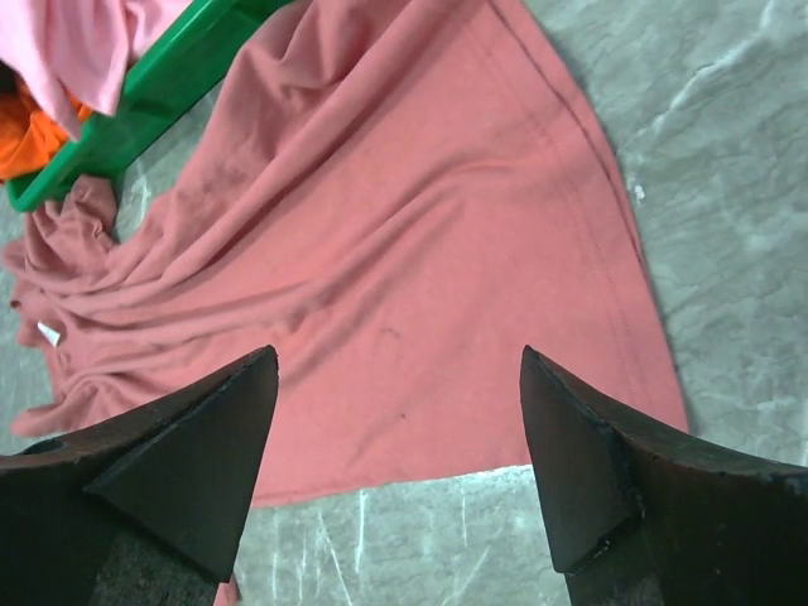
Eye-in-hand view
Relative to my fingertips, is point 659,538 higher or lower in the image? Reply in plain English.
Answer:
Point 659,538 is lower in the image.
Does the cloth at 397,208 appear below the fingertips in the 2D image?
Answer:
No.
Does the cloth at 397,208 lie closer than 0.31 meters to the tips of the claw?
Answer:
yes
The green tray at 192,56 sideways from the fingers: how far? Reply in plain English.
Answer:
The TCP must translate sideways to align with the green tray, by 0.146 meters left.
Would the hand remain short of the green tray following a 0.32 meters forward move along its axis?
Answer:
no
